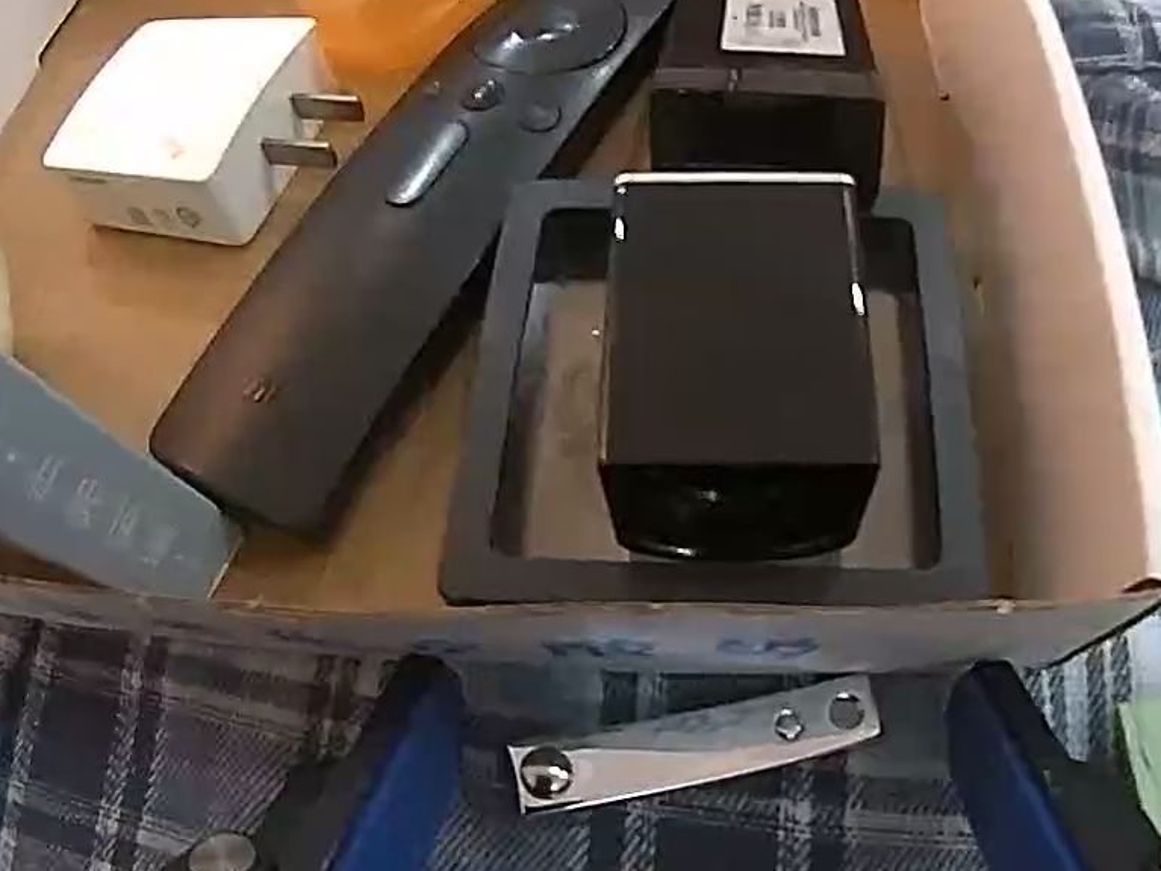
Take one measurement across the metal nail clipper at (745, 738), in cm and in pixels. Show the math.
Real size ≈ 5.0 cm
Edges: (515, 784), (876, 712)
Apparent size = sqrt((876 - 515)^2 + (784 - 712)^2) = 368 px
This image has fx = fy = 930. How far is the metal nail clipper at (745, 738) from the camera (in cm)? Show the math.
Depth = focal length * real size / apparent size = 930 * 5.0 / 368 = 12.6 cm
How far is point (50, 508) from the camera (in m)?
0.09
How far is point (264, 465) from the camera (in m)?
0.13
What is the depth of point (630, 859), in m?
0.12
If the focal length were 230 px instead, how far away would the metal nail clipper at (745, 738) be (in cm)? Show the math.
Depth = focal length * real size / apparent size = 230 * 5.0 / 368 = 3.1 cm
